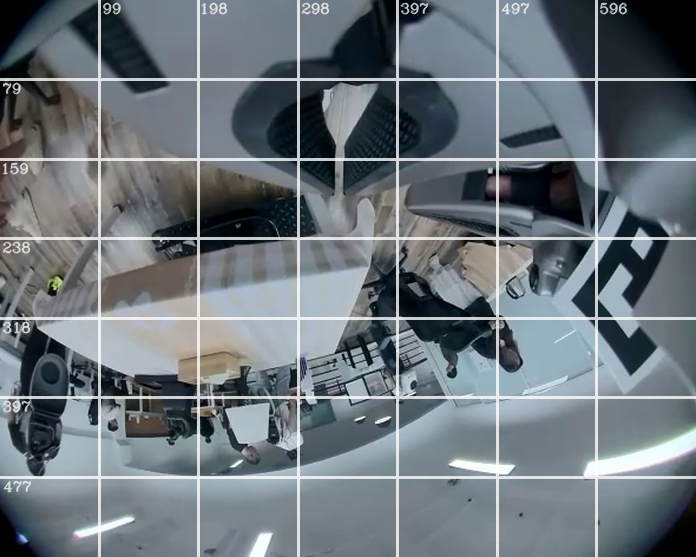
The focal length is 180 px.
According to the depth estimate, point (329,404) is 347 cm from the camera.
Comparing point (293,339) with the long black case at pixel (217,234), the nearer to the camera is point (293,339).
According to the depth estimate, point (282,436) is 157 cm from the camera.
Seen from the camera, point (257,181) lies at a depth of 76 cm.
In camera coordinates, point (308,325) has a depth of 54 cm.
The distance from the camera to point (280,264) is 35 cm.
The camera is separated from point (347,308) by 53 cm.
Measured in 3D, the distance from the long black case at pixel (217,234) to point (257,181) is 33 cm.
